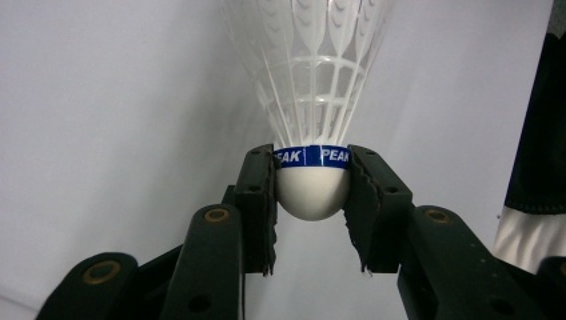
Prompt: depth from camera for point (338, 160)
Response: 0.095 m

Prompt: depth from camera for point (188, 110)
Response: 0.188 m

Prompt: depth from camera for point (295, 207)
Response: 0.097 m

